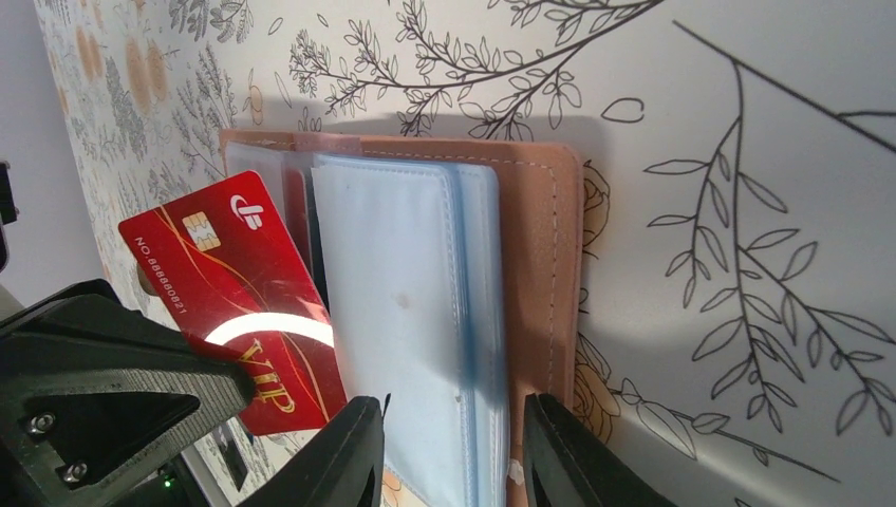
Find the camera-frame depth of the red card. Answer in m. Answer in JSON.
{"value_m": 0.132}

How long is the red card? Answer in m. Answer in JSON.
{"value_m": 0.085}

